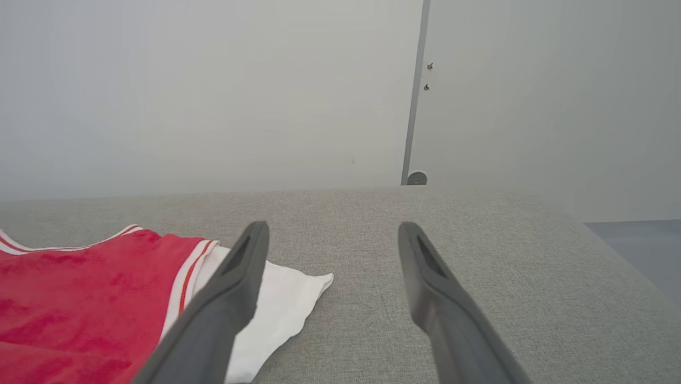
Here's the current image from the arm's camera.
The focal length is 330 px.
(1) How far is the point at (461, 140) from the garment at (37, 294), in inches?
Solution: 26.6 in
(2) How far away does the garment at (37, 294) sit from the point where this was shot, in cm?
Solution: 24.6 cm
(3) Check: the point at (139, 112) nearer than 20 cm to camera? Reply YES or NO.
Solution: NO
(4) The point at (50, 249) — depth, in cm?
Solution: 30.7 cm
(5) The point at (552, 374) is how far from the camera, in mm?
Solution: 233 mm
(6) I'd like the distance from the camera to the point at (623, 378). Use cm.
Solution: 23.4 cm
